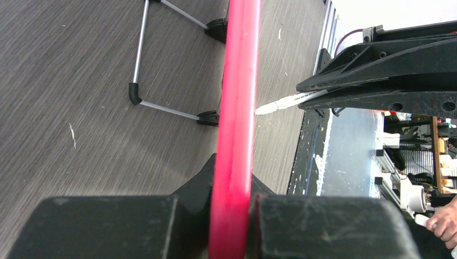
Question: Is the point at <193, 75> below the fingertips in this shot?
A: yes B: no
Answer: B

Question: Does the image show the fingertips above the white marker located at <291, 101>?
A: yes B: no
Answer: B

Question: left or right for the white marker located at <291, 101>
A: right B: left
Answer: A

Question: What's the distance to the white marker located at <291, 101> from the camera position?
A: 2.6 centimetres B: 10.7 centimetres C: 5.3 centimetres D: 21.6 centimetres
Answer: D

